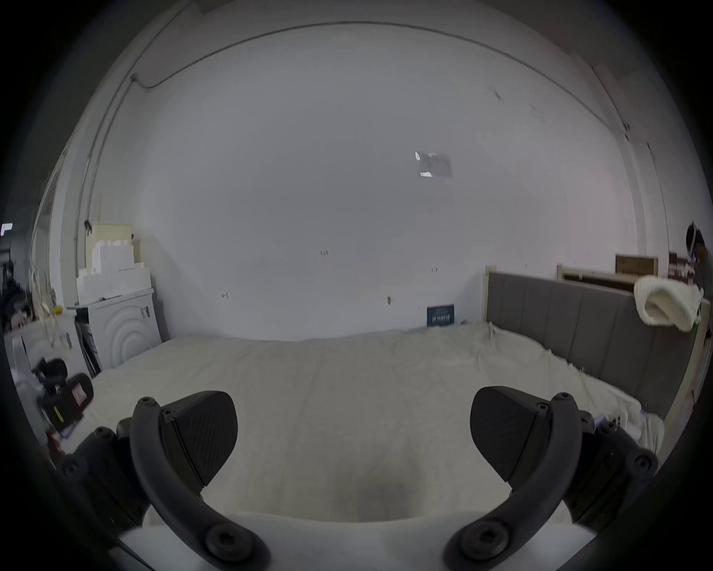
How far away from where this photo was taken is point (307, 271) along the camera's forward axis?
113.7 cm

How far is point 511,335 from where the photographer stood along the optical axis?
0.758 metres

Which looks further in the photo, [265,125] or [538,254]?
[538,254]

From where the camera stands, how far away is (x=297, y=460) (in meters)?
0.350

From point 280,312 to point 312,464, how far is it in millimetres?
918

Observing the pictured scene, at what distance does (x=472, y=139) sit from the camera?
3.452 feet

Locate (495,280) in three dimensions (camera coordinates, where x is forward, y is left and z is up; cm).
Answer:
(99.2, -75.6, 2.8)

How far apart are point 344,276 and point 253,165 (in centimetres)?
88.1

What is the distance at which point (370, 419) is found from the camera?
486 millimetres

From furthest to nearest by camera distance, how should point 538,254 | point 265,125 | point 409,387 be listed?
point 538,254, point 265,125, point 409,387

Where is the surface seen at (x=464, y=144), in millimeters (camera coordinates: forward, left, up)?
(1057, -702, 923)

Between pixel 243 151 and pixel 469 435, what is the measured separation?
1679 mm

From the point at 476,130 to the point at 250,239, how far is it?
165.0 cm

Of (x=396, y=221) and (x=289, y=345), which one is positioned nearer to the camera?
(x=289, y=345)

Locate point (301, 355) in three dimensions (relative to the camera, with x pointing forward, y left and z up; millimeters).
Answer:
(907, 253, -314)

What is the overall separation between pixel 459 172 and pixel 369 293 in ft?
3.051

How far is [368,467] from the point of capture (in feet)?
1.098

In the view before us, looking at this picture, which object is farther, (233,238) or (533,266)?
(533,266)

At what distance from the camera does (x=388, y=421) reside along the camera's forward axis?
47.0cm

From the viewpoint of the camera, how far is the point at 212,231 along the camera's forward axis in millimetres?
1091

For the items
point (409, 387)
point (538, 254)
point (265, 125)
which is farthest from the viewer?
point (538, 254)

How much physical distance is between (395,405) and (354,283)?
2.379ft

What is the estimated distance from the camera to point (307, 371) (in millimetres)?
761
